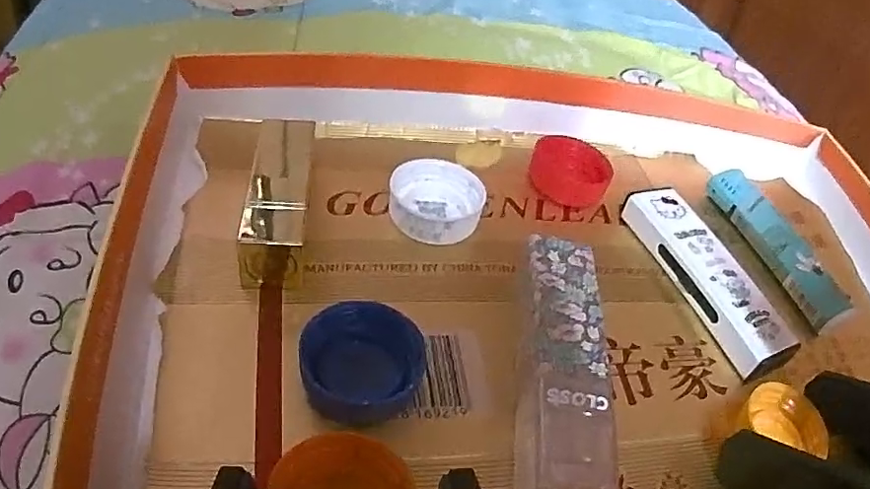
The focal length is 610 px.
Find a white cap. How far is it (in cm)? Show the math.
Pixel: (439, 200)
Endpoints: (388, 199), (485, 205)
Size in pixels = √((485 - 388)² + (205 - 199)²) = 97 px
True size ≈ 3.0 cm
Distance = focal length · true size / size in pixels = 610 · 3.0 / 97 = 18.9 cm
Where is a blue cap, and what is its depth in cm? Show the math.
Pixel: (363, 361)
Endpoints: (299, 364), (427, 364)
Size in pixels = 427 - 299 = 128 px
True size ≈ 3.1 cm
Distance = focal length · true size / size in pixels = 610 · 3.1 / 128 = 14.8 cm
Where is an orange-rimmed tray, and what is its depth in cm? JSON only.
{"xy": [107, 284], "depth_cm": 13.5}
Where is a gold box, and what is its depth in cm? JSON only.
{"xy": [279, 205], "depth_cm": 16.9}
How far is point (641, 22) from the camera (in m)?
0.351
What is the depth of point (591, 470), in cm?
11.9
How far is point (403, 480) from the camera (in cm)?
12.3
